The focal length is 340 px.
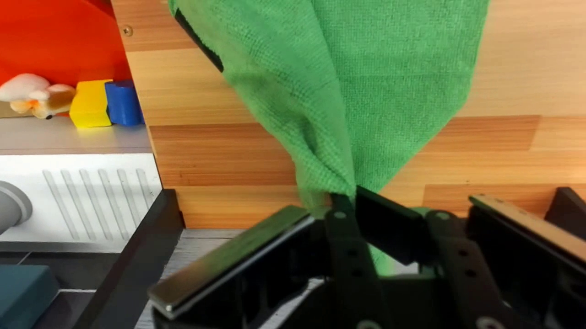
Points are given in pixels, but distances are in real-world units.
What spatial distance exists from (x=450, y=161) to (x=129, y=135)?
295 millimetres

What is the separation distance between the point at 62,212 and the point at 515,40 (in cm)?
42.8

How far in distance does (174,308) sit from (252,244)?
3.1cm

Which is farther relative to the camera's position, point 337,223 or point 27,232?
point 27,232

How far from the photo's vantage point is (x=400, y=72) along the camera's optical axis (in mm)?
198

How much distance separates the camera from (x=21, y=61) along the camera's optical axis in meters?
0.33

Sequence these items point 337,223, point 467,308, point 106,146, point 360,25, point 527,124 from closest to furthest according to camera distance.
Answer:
1. point 467,308
2. point 337,223
3. point 360,25
4. point 527,124
5. point 106,146

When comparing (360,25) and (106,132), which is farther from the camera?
(106,132)

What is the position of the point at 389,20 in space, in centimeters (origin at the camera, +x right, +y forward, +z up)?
(5.4, 18.7, 8.1)

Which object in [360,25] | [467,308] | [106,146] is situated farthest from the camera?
[106,146]

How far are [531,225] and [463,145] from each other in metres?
0.18

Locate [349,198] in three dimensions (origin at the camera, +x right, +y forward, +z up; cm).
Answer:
(2.4, 14.4, -1.4)

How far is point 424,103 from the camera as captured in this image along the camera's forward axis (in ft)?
0.68

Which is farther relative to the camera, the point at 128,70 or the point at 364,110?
the point at 128,70

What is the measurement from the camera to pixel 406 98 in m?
0.20

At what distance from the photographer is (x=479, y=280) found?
8.2 centimetres

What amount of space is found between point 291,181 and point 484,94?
164mm

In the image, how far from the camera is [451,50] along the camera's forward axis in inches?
7.60

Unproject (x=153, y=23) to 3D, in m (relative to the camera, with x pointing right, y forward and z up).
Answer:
(-0.098, 0.236, 0.100)

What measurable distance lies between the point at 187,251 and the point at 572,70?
0.34 metres

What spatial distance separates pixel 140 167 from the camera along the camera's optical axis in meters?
0.31

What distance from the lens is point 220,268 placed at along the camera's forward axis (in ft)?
0.30

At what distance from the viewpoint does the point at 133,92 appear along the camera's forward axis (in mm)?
333
